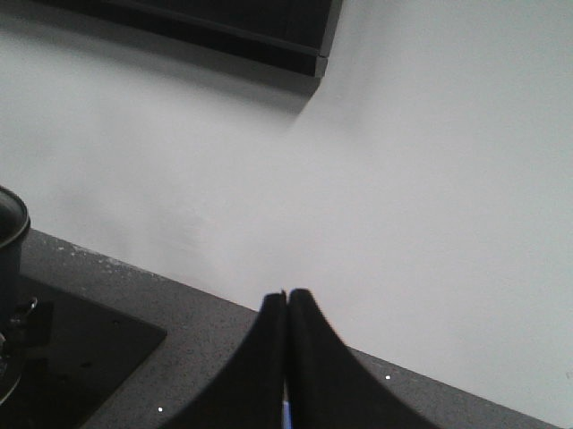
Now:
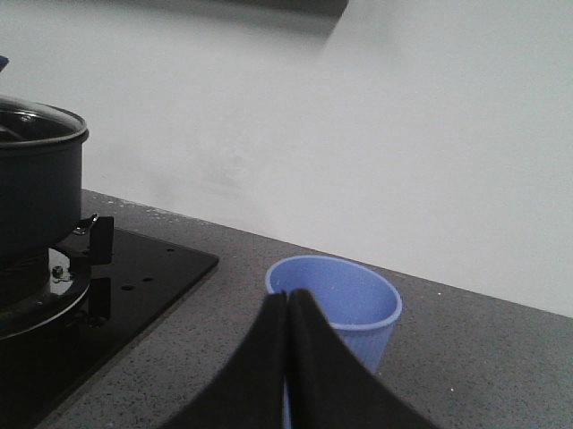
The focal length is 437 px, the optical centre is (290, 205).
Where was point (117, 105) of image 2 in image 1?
[75, 151]
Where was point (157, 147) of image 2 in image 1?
[114, 197]
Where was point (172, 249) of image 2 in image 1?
[118, 319]
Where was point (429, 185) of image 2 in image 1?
[387, 269]
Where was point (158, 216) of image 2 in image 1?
[109, 269]
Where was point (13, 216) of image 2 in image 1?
out of view
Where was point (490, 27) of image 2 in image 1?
[458, 128]
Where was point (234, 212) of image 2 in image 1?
[190, 270]
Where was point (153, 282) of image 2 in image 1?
[92, 368]
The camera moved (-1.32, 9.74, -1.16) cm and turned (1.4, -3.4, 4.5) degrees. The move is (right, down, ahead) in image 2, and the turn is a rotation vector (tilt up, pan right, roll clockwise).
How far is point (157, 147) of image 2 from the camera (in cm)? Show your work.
In image 1: (114, 197)
Lens distortion: small
With the camera's turn undone = (114, 197) rotated by (-1.4, 3.4, -4.5) degrees = (144, 220)
Disparity in y = 220 - 147 = 73 px
Pixels from centre = 220 - 205 = 15 px
Depth = (focal length × move down - pixels from centre × move ahead) / disparity = (437 × 9.74 - 15 × (-1.16)) / 73 = (4256.38 - (-17.4)) / 73 = 4273.78 / 73 = 58.5 cm
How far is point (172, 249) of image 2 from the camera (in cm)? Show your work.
In image 1: (118, 319)
Lens distortion: small
With the camera's turn undone = (118, 319) rotated by (-1.4, 3.4, -4.5) degrees = (156, 340)
Disparity in y = 340 - 249 = 91 px
Pixels from centre = 340 - 205 = 135 px
Depth = (focal length × move down - pixels from centre × move ahead) / disparity = (437 × 9.74 - 135 × (-1.16)) / 91 = (4256.38 - (-156.6)) / 91 = 4412.98 / 91 = 48.5 cm
